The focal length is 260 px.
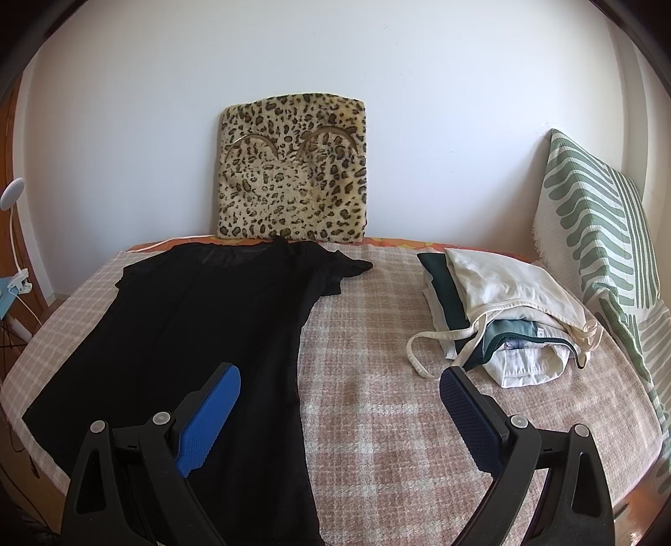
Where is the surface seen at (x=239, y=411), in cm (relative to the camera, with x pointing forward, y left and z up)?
(20.8, 9.1, -11.2)

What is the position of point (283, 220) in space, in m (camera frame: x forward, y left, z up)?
(0.575, 0.125, 0.159)

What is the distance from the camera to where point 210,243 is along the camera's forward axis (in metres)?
0.573

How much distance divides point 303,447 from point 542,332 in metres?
0.307

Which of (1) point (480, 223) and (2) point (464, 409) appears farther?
(1) point (480, 223)

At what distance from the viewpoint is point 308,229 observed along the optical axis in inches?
22.52

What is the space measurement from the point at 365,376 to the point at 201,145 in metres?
0.702

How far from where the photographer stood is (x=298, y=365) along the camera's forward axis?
0.270 m

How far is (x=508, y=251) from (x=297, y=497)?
82.8 centimetres

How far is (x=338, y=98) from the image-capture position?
1.566 feet

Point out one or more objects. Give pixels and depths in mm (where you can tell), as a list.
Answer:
- green striped pillow [600,235]
- cream bag [500,283]: 290 mm
- leopard-print cushion [294,168]: 550 mm

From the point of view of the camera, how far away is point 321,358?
0.918ft

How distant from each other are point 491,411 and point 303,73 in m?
0.710

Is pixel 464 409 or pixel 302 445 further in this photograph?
pixel 302 445

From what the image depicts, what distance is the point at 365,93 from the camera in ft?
1.633

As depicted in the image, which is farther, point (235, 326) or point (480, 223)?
point (480, 223)

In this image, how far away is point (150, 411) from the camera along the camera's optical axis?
185 mm

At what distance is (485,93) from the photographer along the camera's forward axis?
45.9 cm
